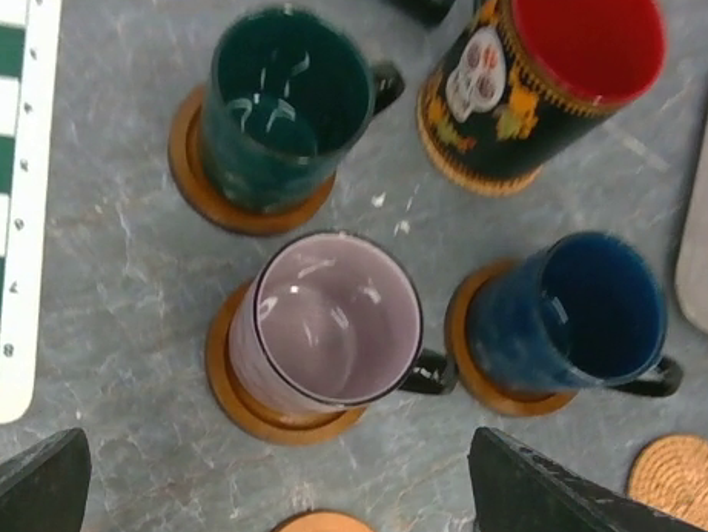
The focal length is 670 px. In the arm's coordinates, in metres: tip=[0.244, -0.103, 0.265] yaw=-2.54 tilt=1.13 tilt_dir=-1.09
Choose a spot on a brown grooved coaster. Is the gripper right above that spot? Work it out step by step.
Brown grooved coaster: pixel (251, 223)
Spot straight below the gripper: (171, 488)
Gap right in the picture ≈ 0.041 m
Gap up in the picture ≈ 0.161 m
Picture right, in the arm's axes = (cos(yaw), sin(yaw)) = (cos(-2.54), sin(-2.54)) = (-0.824, -0.566)
Picture up, in the arm's axes = (-sin(yaw), cos(yaw)) = (0.566, -0.824)
Move = gap right × picture right + gap up × picture up = 0.041 × (-0.824, -0.566) + 0.161 × (0.566, -0.824) = (0.057, -0.156) m
Goal = tip + move = (0.244, -0.103) + (0.057, -0.156) = (0.301, -0.259) m
Distance to move = √(0.057² + (-0.156)²) = 0.166 m
Lined up (within 0.02 m)? 0.166 ≥ 0.02, so no
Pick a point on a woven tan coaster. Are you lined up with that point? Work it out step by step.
Woven tan coaster: pixel (681, 474)
Spot straight below the gripper: (171, 488)
Gap right in the picture ≈ 0.361 m
Gap up in the picture ≈ 0.012 m
Picture right, in the arm's axes = (cos(yaw), sin(yaw)) = (cos(-2.54), sin(-2.54)) = (-0.824, -0.566)
Picture up, in the arm's axes = (-sin(yaw), cos(yaw)) = (0.566, -0.824)
Move = gap right × picture right + gap up × picture up = 0.361 × (-0.824, -0.566) + 0.012 × (0.566, -0.824) = (-0.291, -0.214) m
Goal = tip + move = (0.244, -0.103) + (-0.291, -0.214) = (-0.047, -0.317) m
Distance to move = √((-0.291)² + (-0.214)²) = 0.361 m
Lined up (within 0.02 m)? 0.361 ≥ 0.02, so no
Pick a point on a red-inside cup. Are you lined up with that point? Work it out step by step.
Red-inside cup: pixel (590, 28)
Spot straight below the gripper: (171, 488)
Gap right in the picture ≈ 0.242 m
Gap up in the picture ≈ 0.283 m
Picture right, in the arm's axes = (cos(yaw), sin(yaw)) = (cos(-2.54), sin(-2.54)) = (-0.824, -0.566)
Picture up, in the arm's axes = (-sin(yaw), cos(yaw)) = (0.566, -0.824)
Move = gap right × picture right + gap up × picture up = 0.242 × (-0.824, -0.566) + 0.283 × (0.566, -0.824) = (-0.039, -0.370) m
Goal = tip + move = (0.244, -0.103) + (-0.039, -0.370) = (0.205, -0.473) m
Distance to move = √((-0.039)² + (-0.370)²) = 0.372 m
Lined up (within 0.02 m)? 0.372 ≥ 0.02, so no
